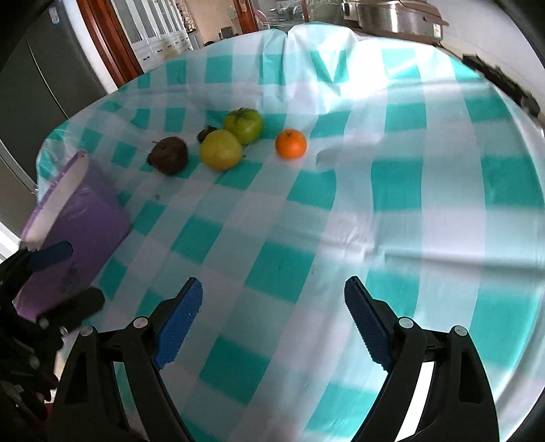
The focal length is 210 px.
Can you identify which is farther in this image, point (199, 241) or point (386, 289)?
point (199, 241)

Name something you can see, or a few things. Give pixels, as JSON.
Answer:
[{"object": "grey fridge", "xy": [37, 91]}, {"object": "box", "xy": [85, 221]}]

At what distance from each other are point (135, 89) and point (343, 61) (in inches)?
19.03

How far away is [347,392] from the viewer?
13.2 cm

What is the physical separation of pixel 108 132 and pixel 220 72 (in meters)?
0.313

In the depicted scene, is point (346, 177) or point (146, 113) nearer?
point (346, 177)

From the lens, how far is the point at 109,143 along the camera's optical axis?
1.186ft

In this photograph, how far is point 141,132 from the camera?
39.7 centimetres

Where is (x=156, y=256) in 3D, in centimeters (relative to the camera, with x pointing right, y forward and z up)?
(-15.5, 24.3, -4.0)

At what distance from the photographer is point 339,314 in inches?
6.81

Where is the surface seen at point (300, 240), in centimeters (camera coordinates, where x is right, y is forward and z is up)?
(2.7, 22.1, -1.6)

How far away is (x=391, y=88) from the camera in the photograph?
21.7 cm

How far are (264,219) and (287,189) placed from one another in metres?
0.052

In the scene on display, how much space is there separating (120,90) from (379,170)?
64.1cm

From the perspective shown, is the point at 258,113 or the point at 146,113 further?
the point at 146,113

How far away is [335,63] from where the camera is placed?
0.761 ft

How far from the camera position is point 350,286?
10.5 cm

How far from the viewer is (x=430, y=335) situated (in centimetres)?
6.1
